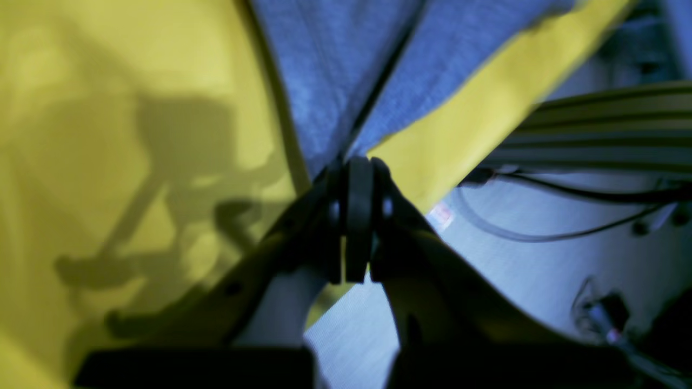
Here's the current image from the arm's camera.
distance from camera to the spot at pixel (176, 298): 15.0 cm.
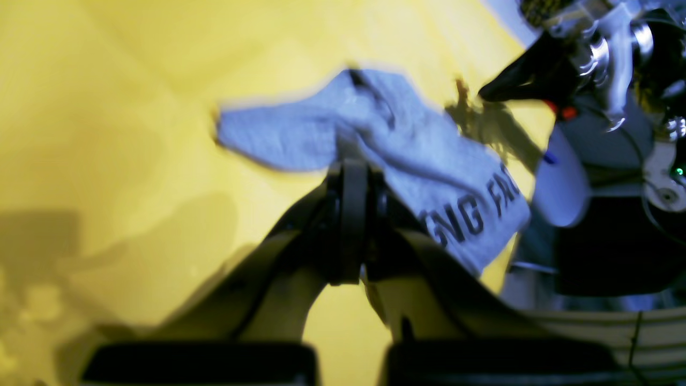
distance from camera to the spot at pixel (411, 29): 40.8 cm.
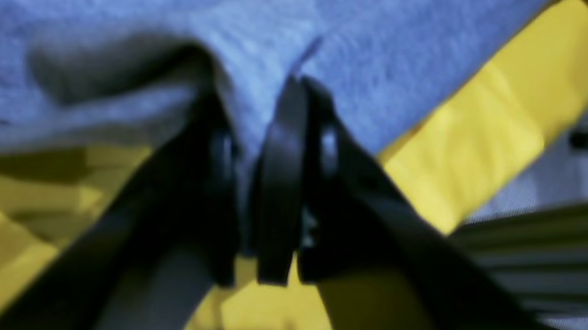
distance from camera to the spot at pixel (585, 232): 37.8 cm.
